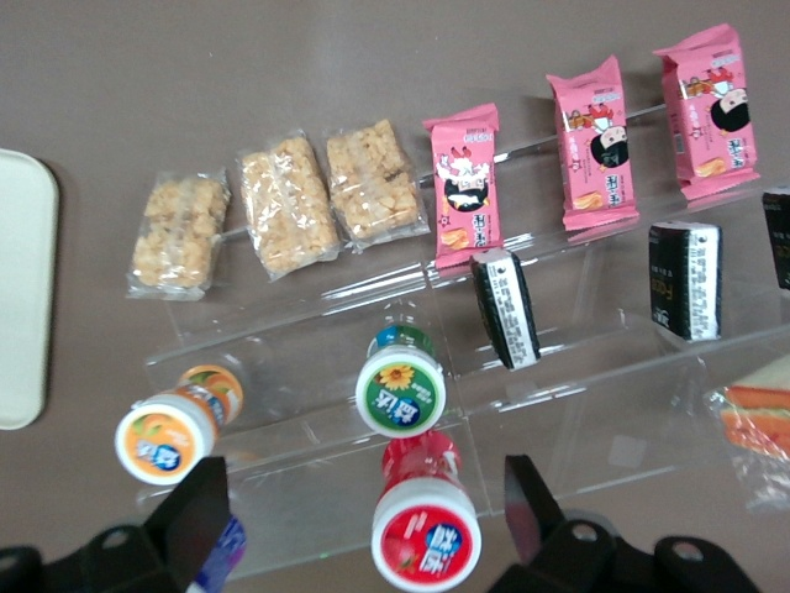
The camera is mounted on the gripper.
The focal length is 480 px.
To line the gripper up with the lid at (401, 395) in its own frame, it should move 10 mm right and 22 mm down.
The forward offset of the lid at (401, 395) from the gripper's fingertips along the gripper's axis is 129 mm.
